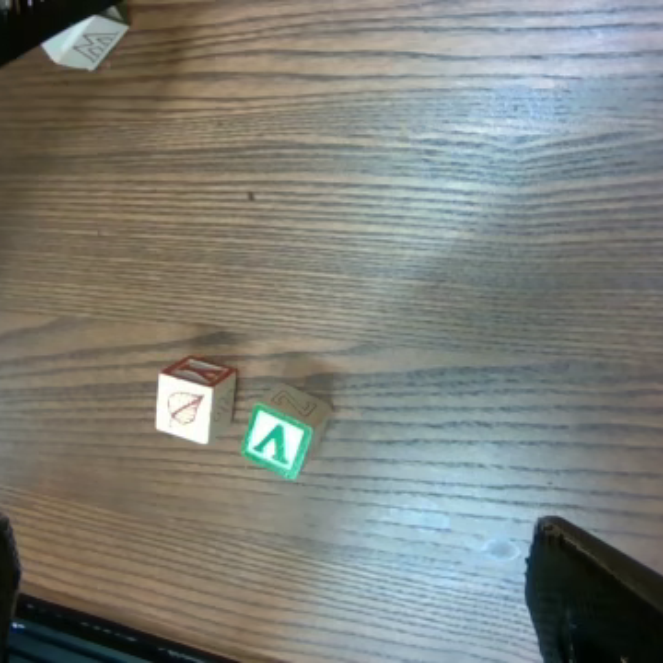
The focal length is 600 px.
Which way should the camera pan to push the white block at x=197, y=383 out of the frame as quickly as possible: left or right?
right
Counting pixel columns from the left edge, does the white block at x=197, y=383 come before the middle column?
yes
